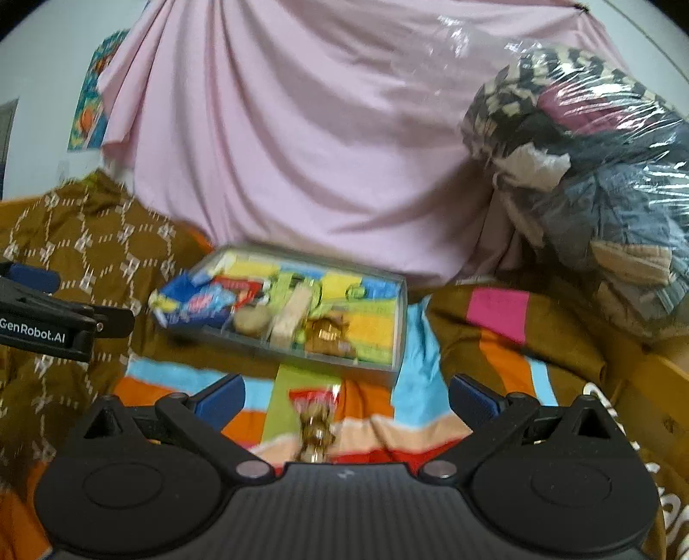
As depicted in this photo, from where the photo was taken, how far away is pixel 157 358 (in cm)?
36.1

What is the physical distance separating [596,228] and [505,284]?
8.99 inches

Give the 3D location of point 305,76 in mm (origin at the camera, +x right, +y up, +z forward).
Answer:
(-79, 427, 501)

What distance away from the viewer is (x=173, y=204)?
55.2cm

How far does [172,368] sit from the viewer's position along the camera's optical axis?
349 mm

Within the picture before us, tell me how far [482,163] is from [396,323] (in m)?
0.293

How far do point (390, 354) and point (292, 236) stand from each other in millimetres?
276

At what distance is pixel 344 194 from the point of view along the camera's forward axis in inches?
21.97

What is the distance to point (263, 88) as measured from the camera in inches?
20.08

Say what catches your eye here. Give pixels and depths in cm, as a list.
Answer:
- striped blanket [431, 414]: 34.0 cm

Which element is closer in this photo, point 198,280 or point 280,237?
point 198,280

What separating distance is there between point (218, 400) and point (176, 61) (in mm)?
720

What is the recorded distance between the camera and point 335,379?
1.217ft

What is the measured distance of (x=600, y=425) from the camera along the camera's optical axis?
0.061 meters

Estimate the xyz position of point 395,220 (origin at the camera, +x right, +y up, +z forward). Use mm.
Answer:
(90, 148, 581)

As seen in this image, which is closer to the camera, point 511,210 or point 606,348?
point 606,348

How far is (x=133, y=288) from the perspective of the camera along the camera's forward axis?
1.221ft

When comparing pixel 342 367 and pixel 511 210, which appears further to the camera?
pixel 511 210
